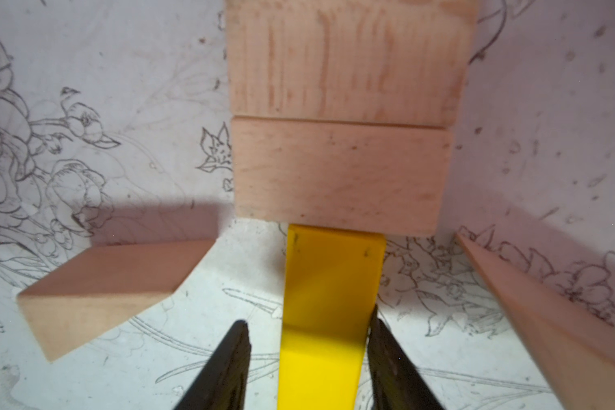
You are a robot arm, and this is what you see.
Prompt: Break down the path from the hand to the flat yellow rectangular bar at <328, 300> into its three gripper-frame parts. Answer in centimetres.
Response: Right: 0.6 cm, up: 1.5 cm, forward: 0.1 cm

